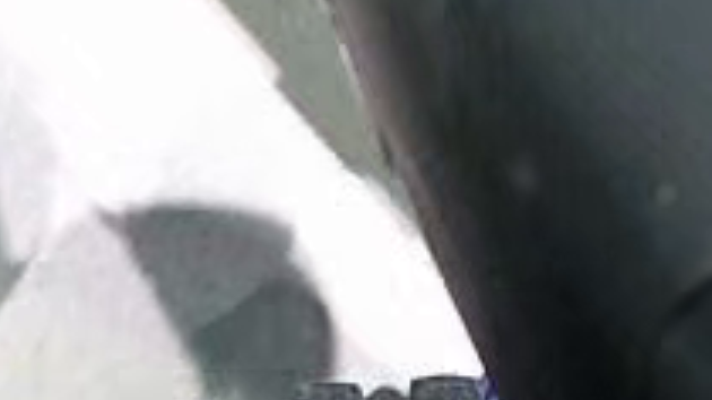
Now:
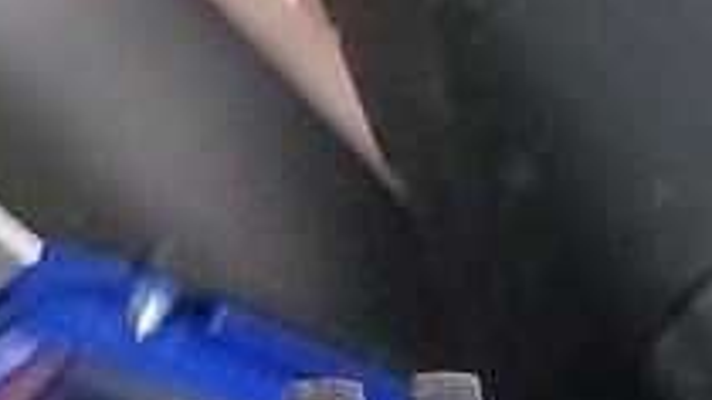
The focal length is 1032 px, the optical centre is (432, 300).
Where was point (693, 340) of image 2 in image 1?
on the gripper
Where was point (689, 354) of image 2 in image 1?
on the gripper
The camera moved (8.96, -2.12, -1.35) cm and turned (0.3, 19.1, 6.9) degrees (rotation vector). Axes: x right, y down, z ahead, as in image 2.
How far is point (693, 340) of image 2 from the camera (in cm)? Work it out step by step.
Match in image 1: it moves with the camera, so can't triangulate
Depth by eye ≈ 5.8 cm
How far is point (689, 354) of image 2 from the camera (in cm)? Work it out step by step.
Match in image 1: it moves with the camera, so can't triangulate
Depth by eye ≈ 5.8 cm
